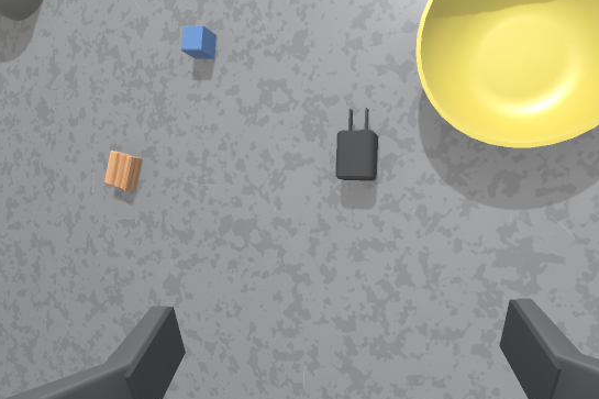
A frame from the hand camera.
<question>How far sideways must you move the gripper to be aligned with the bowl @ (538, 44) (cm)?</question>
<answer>13.6 cm right.</answer>
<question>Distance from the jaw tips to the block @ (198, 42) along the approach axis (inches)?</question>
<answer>10.4 in.</answer>
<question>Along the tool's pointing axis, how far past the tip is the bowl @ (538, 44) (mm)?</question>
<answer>192 mm.</answer>
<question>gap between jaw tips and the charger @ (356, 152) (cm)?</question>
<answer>18.2 cm.</answer>
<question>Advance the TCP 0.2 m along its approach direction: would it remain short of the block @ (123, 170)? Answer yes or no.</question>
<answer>Yes.</answer>
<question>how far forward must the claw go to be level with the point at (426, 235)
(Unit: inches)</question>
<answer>6.4 in.</answer>
